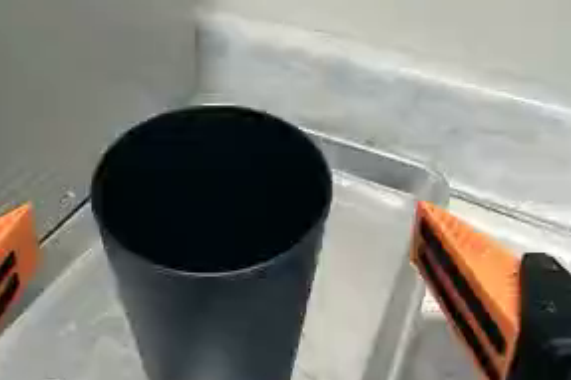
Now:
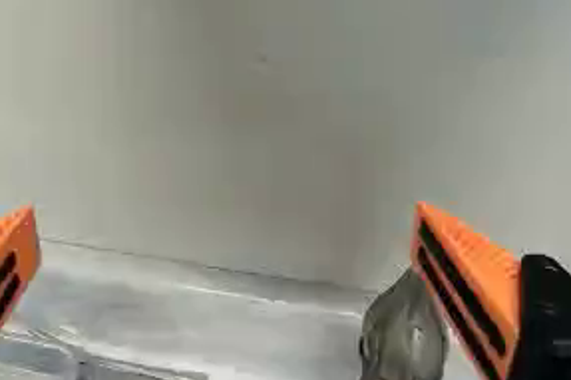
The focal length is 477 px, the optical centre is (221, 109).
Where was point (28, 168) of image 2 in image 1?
out of view
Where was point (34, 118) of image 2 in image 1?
out of view
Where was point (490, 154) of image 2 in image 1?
out of view
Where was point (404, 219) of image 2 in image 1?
out of view
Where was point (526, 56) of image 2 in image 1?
out of view
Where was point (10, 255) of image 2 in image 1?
on the gripper
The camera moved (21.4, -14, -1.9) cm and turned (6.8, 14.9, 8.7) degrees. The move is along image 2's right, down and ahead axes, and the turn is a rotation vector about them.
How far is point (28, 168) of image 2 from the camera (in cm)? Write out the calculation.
Same point in image 1: out of view, so can't triangulate
Depth by eye ≈ 42.1 cm
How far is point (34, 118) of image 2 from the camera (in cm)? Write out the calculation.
Same point in image 1: out of view, so can't triangulate
Depth by eye ≈ 39.5 cm
